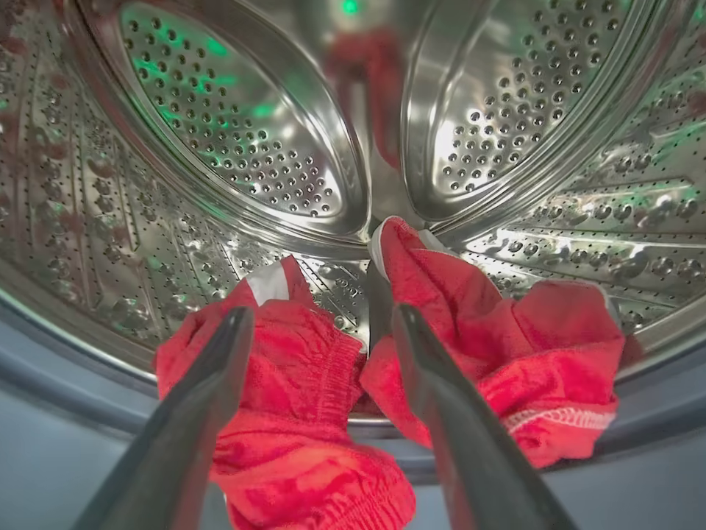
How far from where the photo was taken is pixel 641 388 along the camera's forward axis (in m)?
0.12

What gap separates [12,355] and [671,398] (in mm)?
243

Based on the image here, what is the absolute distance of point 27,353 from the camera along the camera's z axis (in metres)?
0.14

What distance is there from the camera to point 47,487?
0.12 metres

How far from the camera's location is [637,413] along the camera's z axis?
0.12 metres

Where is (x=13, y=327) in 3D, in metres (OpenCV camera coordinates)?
(-0.152, 0.027, 0.143)

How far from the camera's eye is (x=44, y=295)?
16.3cm

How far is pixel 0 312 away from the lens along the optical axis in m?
0.14

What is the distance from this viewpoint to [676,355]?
0.370ft

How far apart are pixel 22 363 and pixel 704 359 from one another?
0.808 feet

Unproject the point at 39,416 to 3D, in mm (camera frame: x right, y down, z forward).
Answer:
(-129, 62, 131)

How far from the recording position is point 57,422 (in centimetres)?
13.4
